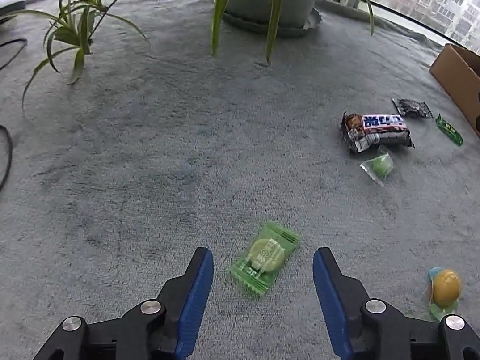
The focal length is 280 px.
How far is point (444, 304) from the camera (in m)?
0.160
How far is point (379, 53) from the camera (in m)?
0.351
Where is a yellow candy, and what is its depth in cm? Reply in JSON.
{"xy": [446, 282], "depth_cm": 16.2}
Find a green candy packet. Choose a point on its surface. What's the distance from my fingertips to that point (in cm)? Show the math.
Where the fingertips would meet: pixel (262, 255), depth ≈ 13.1 cm
Green candy packet: pixel (257, 268), depth ≈ 15.6 cm
Ahead = object depth − fingertip depth = 15.6 − 13.1 = 2.5 cm
Right of the fingertips ≈ -0.3 cm
Down from the fingertips ≈ 1.5 cm
Total distance = √(ahead² + right² + down²) = √(2.5² + (-0.3)² + 1.5²) = 2.9 cm
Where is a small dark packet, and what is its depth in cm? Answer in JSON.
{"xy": [364, 131], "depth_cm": 22.3}
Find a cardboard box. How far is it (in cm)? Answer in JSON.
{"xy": [458, 69], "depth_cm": 31.0}
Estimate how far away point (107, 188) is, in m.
0.165
